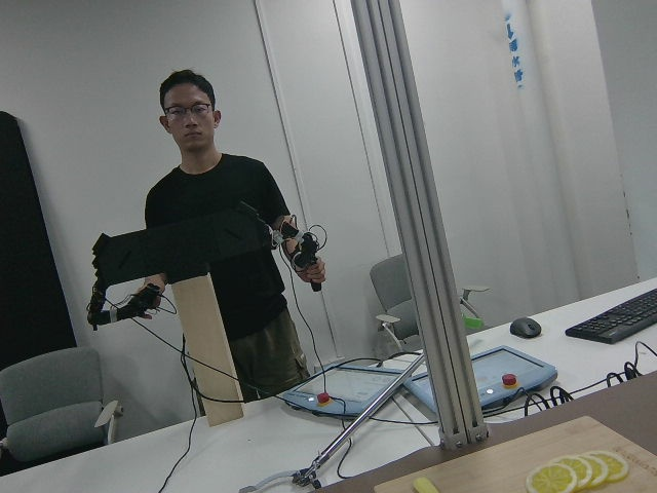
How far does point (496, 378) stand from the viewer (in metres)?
1.082

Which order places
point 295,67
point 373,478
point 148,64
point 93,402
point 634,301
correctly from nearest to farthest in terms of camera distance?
point 373,478 < point 634,301 < point 93,402 < point 148,64 < point 295,67

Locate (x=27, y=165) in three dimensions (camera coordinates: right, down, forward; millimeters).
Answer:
(-1410, -389, 2223)

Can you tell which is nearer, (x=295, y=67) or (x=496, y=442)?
(x=496, y=442)

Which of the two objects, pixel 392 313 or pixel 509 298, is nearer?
pixel 392 313

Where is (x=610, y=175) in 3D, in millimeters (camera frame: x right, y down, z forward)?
(1331, -351, 2255)

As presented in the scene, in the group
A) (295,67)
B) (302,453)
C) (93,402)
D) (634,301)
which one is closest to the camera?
(302,453)

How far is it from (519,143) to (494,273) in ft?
2.614

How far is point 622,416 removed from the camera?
698mm

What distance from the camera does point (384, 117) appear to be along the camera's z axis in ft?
2.185

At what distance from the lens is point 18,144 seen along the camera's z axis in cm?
221.3

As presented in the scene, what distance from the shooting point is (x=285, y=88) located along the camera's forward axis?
2537 millimetres

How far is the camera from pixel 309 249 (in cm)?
133.3

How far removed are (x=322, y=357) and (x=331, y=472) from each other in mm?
1764

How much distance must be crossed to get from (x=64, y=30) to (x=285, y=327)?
182.4 cm

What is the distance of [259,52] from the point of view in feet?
8.169

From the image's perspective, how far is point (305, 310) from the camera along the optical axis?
2.635m

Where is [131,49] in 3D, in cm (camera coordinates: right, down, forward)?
(-97.3, -98.4, 235.3)

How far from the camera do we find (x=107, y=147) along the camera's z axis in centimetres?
235.1

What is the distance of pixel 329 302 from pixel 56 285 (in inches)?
53.28

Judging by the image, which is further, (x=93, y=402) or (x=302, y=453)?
(x=93, y=402)

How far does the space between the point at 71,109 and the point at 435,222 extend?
87.86 inches

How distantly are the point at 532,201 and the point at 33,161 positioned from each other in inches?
107.06
